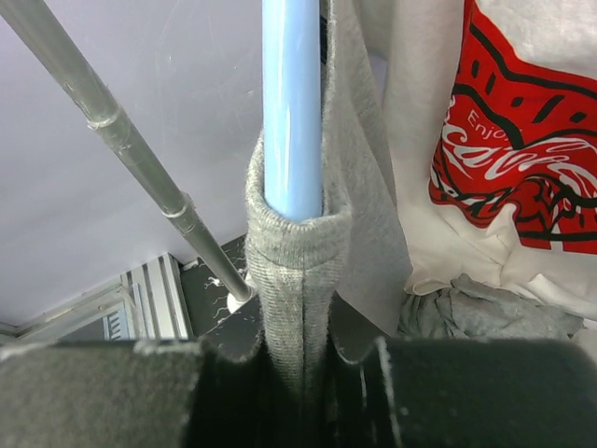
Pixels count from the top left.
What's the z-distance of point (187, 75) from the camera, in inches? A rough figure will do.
The distance from the camera to point (187, 75) is 16 inches.
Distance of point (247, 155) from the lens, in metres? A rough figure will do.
In this image, the depth of point (247, 155) is roughly 0.51 metres.
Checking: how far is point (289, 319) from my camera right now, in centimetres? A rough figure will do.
Along the camera's viewing axis, point (289, 319) is 7 centimetres out.
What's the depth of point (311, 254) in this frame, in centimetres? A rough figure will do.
The estimated depth of point (311, 254) from the camera is 7 centimetres.
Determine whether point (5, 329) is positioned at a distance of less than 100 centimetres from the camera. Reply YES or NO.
YES
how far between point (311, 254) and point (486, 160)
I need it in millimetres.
A string stretched from point (311, 254) to point (486, 160) would measure 270 millimetres.
